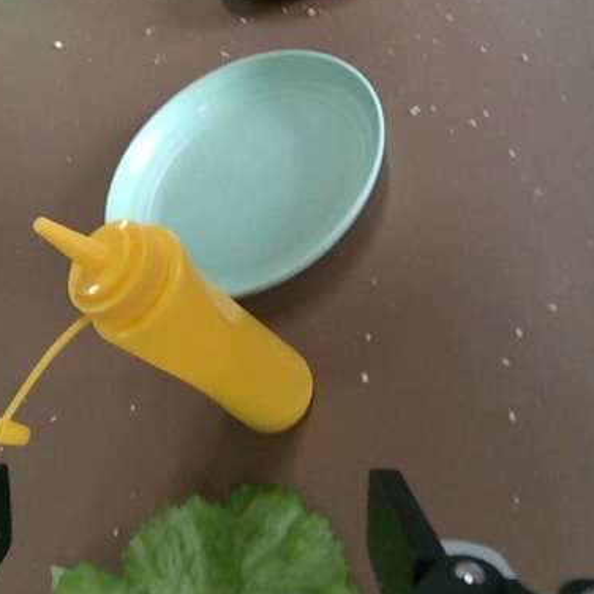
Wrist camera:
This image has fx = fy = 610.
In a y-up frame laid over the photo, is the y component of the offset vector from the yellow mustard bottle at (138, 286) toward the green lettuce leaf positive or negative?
Negative.
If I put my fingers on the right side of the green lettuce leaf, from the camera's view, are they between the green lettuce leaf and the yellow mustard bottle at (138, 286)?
No.
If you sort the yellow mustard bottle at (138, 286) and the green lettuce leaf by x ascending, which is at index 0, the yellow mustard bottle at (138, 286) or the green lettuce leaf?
The yellow mustard bottle.
